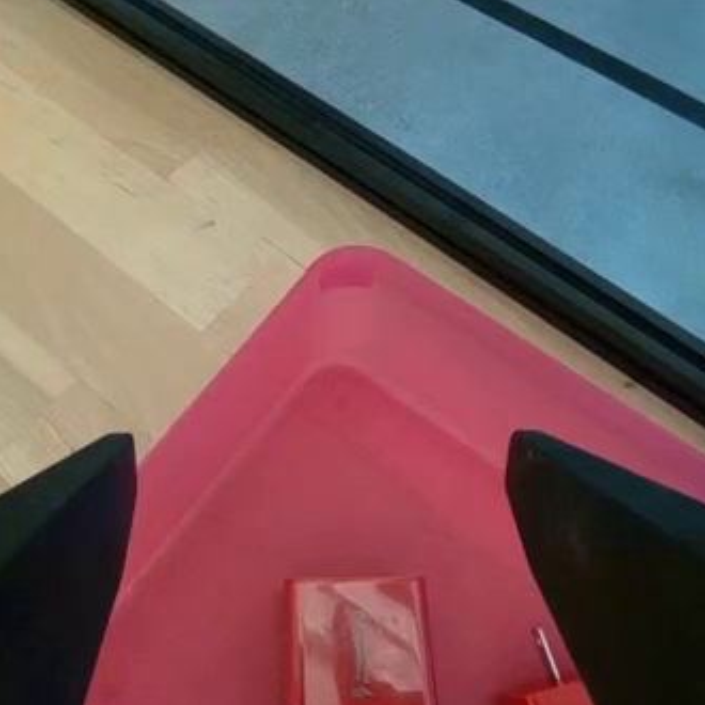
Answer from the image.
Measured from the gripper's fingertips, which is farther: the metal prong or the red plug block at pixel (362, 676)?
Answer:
The metal prong
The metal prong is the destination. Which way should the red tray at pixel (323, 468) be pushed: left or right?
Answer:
Right
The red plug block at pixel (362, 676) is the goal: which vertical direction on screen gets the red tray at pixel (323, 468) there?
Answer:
Down
